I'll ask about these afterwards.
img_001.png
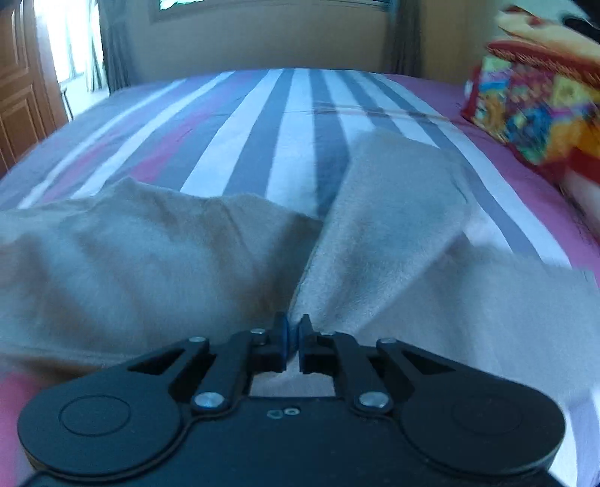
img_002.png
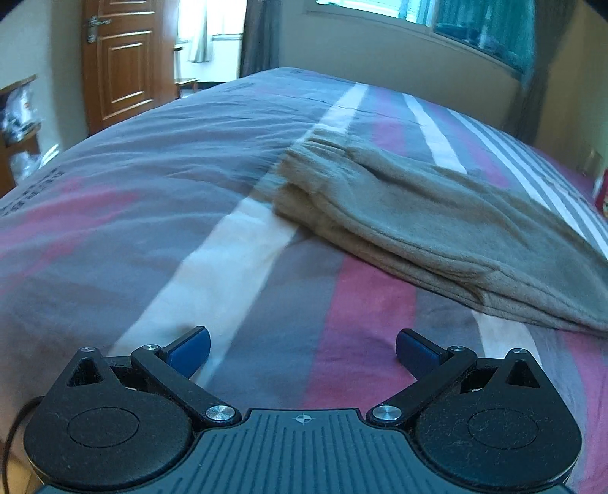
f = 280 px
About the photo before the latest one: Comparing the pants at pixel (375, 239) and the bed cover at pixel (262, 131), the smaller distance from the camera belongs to the pants.
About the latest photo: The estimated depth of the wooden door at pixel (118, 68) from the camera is 121 cm.
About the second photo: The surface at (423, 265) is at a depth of 17 cm.
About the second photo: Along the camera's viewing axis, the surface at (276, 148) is 30 cm out.
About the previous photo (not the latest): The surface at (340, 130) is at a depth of 47 cm.
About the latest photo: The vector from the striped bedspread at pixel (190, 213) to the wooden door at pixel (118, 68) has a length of 193 cm.
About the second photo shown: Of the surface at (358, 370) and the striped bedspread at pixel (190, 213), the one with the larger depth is the striped bedspread at pixel (190, 213).
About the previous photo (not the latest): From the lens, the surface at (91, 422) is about 4 cm away.
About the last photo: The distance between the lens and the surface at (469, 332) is 15 cm.
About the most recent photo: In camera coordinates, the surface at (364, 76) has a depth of 146 cm.
